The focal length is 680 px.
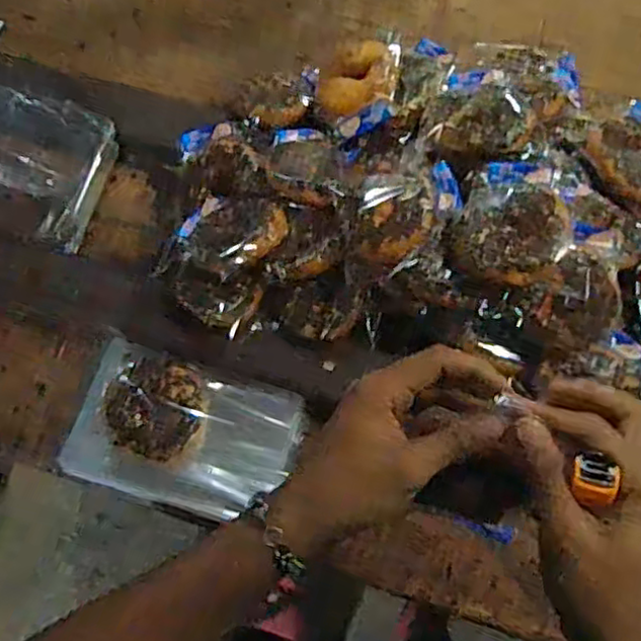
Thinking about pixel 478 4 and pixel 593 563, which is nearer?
pixel 593 563

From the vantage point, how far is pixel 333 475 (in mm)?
352

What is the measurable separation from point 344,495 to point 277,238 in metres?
0.287

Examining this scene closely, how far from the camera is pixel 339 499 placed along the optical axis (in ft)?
1.142

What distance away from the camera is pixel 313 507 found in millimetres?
351

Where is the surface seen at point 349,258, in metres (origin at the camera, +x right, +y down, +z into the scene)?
(0.024, -0.051, 0.561)

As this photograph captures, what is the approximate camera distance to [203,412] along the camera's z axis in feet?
1.966

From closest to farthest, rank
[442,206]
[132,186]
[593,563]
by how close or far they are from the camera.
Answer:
[593,563] → [442,206] → [132,186]

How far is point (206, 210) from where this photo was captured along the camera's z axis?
0.624 meters

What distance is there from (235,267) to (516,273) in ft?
0.744

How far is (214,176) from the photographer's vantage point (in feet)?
2.090

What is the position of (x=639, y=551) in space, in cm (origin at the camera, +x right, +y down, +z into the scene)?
(14.2, 10.3, 30.6)

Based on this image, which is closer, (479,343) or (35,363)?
(479,343)

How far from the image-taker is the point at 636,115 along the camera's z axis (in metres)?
0.637

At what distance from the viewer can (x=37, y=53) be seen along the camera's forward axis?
2.499ft

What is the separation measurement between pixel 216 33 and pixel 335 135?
254 millimetres

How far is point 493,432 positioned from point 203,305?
0.322m

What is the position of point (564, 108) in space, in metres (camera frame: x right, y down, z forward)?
(0.232, -0.201, 0.646)

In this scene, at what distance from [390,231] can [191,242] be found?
0.596 feet

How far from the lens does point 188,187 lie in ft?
2.121

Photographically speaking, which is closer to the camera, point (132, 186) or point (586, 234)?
point (586, 234)

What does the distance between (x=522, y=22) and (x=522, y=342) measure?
1.334 ft

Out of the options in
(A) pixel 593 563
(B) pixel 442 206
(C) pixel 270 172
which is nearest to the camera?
(A) pixel 593 563
